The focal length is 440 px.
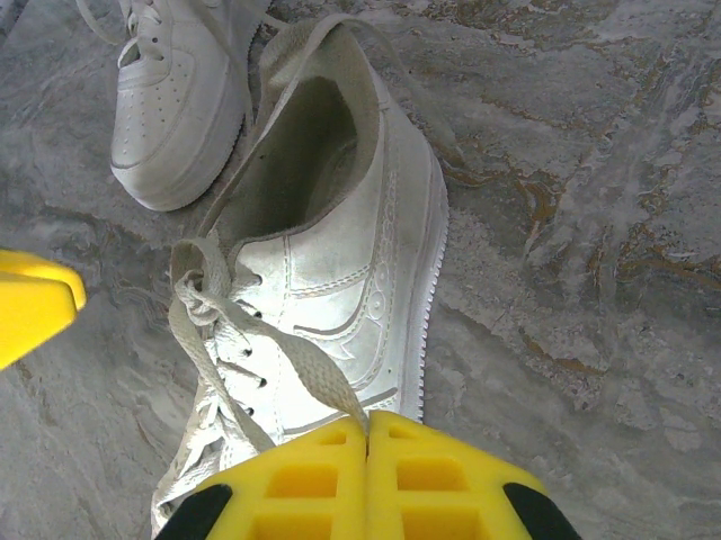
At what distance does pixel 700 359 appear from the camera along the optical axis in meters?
0.18

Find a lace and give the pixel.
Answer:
(306, 377)

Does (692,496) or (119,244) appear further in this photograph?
(119,244)

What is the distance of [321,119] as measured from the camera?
0.21 meters

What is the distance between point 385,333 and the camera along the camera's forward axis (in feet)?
0.58

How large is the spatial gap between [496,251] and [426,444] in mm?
168

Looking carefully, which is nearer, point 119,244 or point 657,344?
point 657,344

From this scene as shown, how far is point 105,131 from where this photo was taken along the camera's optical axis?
1.373 feet

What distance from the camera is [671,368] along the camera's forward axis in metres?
0.18

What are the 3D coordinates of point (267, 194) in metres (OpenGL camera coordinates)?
(-0.043, 0.034, -0.198)

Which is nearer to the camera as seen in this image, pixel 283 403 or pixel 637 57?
pixel 283 403

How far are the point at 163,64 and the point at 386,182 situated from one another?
0.21 metres

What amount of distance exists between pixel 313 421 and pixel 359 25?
0.27 meters

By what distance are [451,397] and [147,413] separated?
194mm

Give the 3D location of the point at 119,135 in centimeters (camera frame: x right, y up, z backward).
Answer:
(-16.8, 9.4, -30.3)

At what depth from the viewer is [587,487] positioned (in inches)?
6.98

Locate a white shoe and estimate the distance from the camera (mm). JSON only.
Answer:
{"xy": [338, 270], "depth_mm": 163}

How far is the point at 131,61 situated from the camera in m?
0.31

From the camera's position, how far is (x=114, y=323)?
31.9 centimetres
